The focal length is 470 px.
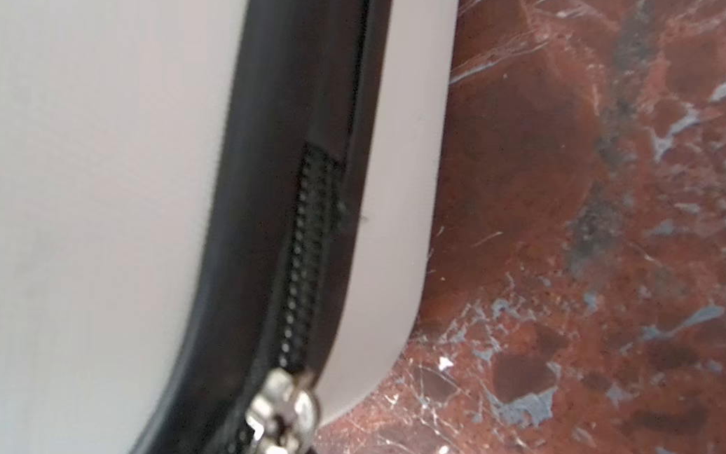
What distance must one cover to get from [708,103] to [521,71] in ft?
0.166

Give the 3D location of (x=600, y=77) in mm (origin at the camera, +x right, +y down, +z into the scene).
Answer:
(73, -45, 165)

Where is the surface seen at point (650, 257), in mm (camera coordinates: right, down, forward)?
(79, 7, 152)

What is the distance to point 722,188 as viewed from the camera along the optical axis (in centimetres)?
14.9

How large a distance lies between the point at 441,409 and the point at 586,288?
57 millimetres

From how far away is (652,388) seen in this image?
14.7 cm

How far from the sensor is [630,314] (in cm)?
15.2

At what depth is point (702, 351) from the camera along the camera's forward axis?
14.5cm

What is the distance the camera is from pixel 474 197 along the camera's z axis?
173mm

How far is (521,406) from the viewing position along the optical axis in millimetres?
157

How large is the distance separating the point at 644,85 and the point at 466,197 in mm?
60

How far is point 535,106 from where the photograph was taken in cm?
17.1

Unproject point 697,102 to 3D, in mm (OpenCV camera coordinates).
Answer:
(94, -34, 154)

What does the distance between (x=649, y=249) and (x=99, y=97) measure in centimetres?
15.2

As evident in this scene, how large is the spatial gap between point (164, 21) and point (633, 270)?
0.474ft

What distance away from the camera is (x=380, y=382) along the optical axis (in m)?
0.161

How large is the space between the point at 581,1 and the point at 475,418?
0.436 feet

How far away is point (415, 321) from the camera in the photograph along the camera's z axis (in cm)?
17.3
